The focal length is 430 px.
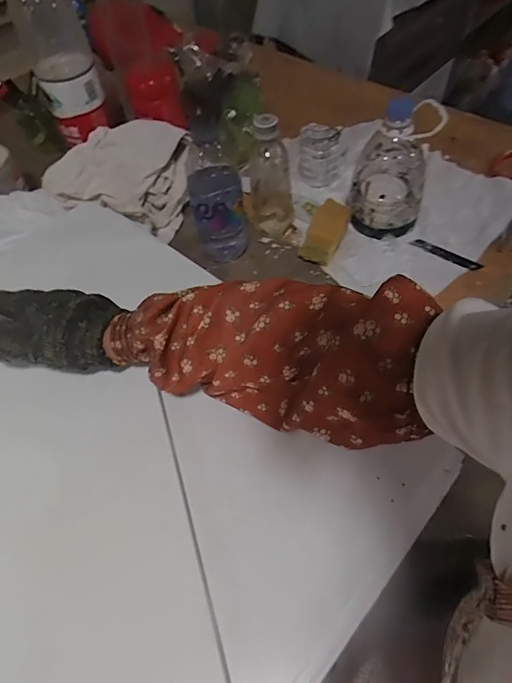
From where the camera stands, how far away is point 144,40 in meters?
0.697

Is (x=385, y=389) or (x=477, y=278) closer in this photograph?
(x=385, y=389)

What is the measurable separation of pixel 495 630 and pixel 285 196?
534mm

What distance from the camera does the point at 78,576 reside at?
26.54 inches

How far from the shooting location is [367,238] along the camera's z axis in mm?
623

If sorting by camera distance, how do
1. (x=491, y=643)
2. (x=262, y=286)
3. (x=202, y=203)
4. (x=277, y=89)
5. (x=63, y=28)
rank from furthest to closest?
(x=277, y=89), (x=63, y=28), (x=202, y=203), (x=262, y=286), (x=491, y=643)

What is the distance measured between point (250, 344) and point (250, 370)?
2.2cm

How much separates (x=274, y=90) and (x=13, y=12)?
57.8cm

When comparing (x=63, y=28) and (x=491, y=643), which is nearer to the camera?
(x=491, y=643)

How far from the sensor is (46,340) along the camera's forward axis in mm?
377

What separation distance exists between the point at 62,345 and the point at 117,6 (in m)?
0.593

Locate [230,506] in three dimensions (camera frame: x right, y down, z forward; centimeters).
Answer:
(-2.4, 15.2, 40.0)

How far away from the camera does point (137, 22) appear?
679 mm

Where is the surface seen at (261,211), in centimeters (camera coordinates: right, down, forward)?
(0.8, -18.3, 61.1)

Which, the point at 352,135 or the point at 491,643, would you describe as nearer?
the point at 491,643

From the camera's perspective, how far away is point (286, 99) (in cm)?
102.4

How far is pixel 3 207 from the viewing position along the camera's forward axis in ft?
2.037

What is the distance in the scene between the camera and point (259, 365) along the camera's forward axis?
0.327 m

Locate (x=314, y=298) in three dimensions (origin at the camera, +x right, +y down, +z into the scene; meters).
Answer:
(0.043, -0.031, 0.316)

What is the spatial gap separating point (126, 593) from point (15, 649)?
6.23 inches

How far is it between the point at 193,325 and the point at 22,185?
0.531m

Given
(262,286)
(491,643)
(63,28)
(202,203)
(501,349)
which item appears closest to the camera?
(501,349)

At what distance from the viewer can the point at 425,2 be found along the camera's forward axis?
104.9cm
